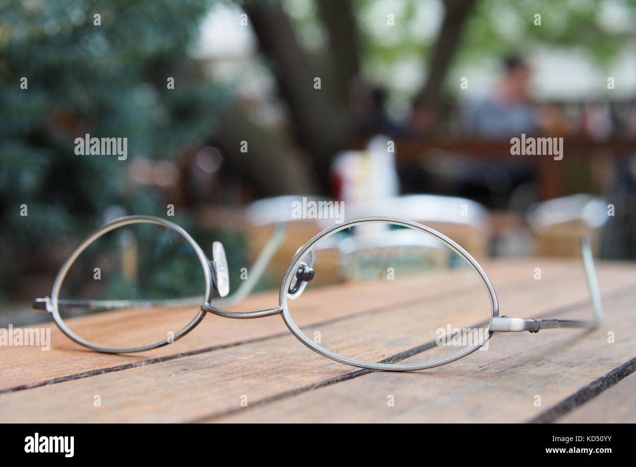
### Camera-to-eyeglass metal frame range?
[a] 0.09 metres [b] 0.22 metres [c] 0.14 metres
[b]

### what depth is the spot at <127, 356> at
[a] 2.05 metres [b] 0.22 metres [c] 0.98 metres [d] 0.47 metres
[b]

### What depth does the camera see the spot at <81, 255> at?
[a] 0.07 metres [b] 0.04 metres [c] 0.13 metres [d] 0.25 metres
[d]

